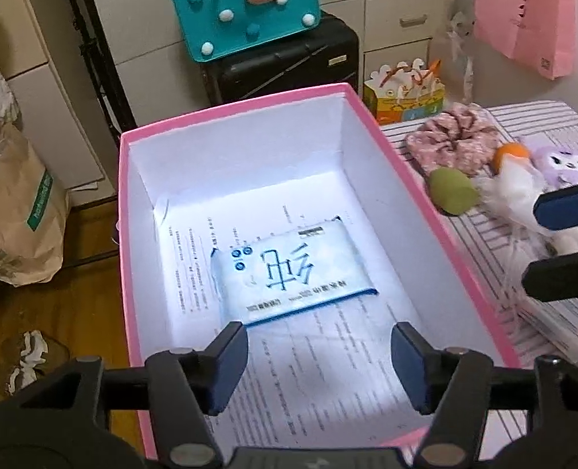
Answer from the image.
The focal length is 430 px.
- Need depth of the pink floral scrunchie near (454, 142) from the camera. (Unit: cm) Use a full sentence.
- In camera coordinates, the pink floral scrunchie near (454, 142) has a depth of 42.0 cm.
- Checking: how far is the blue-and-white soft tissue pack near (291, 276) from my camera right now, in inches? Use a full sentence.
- Seen from the camera, the blue-and-white soft tissue pack near (291, 276) lies at a depth of 13.8 in.
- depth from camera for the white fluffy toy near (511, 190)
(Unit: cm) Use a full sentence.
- The estimated depth of the white fluffy toy near (511, 190) from the camera is 35.0 cm.
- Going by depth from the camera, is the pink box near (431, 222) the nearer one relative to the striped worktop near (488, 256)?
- yes
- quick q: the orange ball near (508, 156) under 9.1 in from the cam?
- no
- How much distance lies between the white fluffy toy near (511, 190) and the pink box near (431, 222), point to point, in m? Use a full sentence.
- The vector from the white fluffy toy near (511, 190) to the pink box near (431, 222) has a length of 0.137 m.
